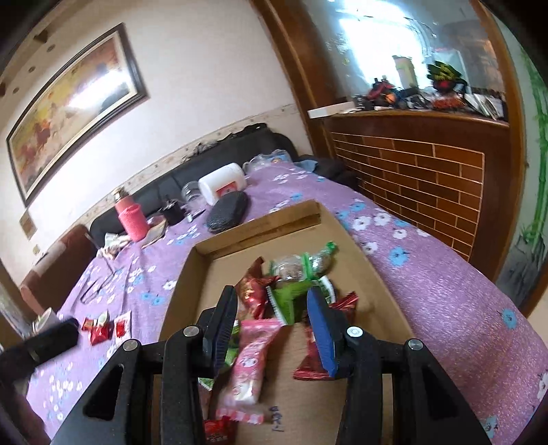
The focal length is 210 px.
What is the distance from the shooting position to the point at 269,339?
16.0 cm

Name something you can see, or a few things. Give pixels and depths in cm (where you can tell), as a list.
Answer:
- glass [192,195]
- shallow cardboard box [260,226]: 31.1 cm
- pink packet [252,359]: 14.5 cm
- brick-patterned wooden counter [428,178]: 61.4 cm

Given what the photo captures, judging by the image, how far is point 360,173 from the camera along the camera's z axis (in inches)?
41.23

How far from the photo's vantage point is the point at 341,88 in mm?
1132

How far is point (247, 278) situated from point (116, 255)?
1.970 ft

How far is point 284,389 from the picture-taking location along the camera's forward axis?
13.2cm

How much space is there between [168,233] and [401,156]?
2.919ft

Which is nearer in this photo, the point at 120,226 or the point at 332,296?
the point at 332,296

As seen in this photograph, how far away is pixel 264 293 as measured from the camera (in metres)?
0.20

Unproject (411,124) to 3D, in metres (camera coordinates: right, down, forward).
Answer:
(0.518, -0.412, 0.562)

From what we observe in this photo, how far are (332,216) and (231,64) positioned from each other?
181.7 centimetres

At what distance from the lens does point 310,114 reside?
1201mm

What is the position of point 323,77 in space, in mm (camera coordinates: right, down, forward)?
(357, -1077, 1094)

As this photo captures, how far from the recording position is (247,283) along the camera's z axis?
0.21 m

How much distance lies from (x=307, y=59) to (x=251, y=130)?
71.5 centimetres

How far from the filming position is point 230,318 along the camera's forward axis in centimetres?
9.4

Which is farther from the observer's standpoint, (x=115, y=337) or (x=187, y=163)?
(x=187, y=163)

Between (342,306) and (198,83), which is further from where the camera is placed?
(198,83)
